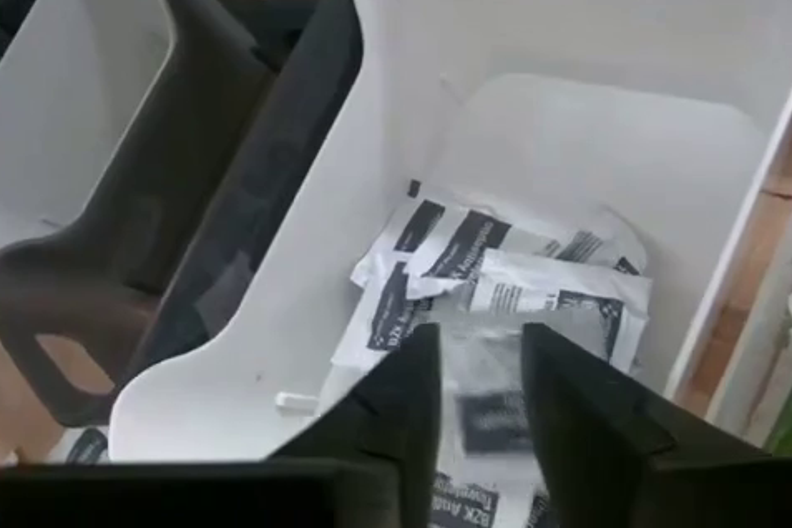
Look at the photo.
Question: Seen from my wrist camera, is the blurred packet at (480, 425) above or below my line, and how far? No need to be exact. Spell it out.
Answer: five centimetres down

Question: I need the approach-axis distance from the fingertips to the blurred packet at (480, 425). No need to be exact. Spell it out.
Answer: three centimetres

